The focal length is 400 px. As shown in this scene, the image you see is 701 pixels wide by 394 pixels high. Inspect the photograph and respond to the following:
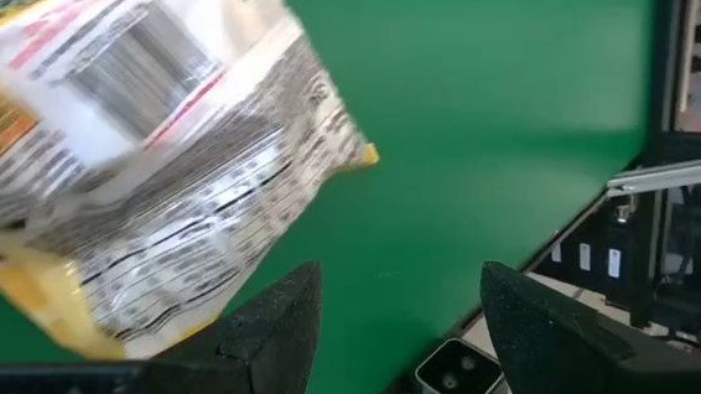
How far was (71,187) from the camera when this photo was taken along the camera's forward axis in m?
0.10

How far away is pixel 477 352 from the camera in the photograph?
249mm

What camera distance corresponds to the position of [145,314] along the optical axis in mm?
117

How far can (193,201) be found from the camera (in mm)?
115

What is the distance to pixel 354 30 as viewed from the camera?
0.19 m

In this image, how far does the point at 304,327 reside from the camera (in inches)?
3.39

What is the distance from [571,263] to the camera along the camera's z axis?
1.931 feet

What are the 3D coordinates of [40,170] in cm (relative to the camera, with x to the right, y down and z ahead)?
(-7.0, -0.6, 9.2)

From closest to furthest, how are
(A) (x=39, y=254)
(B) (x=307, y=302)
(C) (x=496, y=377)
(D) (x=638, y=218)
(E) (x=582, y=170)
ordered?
(B) (x=307, y=302)
(A) (x=39, y=254)
(C) (x=496, y=377)
(E) (x=582, y=170)
(D) (x=638, y=218)

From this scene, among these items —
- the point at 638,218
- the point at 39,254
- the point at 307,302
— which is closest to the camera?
the point at 307,302

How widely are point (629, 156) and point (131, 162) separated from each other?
511mm

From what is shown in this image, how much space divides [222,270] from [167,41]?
0.210ft

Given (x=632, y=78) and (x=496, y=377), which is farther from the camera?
(x=632, y=78)

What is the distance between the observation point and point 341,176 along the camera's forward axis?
199mm

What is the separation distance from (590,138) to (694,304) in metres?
0.34

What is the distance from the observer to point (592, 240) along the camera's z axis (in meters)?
0.55

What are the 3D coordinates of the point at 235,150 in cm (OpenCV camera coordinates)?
(-3.2, -1.3, 11.5)

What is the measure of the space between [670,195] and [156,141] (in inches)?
25.12

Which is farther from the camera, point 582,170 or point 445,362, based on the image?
point 582,170

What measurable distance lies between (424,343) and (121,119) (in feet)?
0.76

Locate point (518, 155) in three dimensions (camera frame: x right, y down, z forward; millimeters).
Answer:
(126, -31, 297)

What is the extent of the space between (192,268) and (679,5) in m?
0.54

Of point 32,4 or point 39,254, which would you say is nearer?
point 32,4
